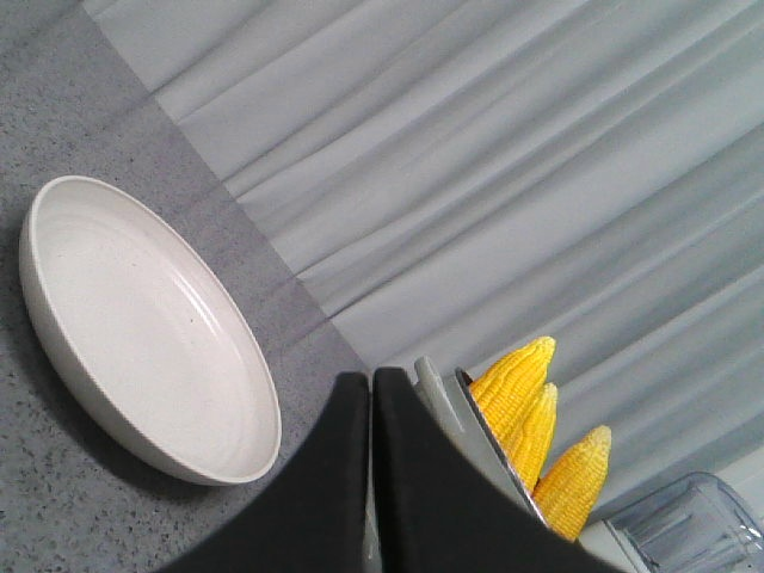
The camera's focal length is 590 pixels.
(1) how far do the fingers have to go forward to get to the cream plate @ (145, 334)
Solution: 20.3 cm
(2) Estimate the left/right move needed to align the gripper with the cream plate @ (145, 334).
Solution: left 12.4 cm
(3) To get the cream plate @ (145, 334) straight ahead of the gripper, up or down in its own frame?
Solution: down
